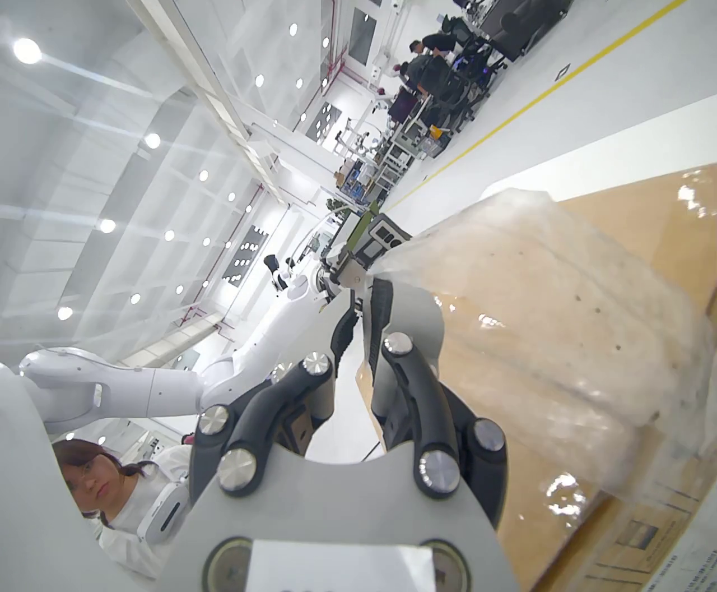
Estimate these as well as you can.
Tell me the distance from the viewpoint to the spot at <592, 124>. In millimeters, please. Roughly 1372 mm.
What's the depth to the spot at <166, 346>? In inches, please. Roughly 241.0 in.
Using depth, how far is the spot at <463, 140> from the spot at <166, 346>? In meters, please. Roughly 7.184 m.
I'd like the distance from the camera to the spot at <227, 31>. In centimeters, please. Roughly 369.8 cm.
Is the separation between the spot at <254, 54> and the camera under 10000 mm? Yes.
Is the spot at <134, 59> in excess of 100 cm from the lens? Yes.
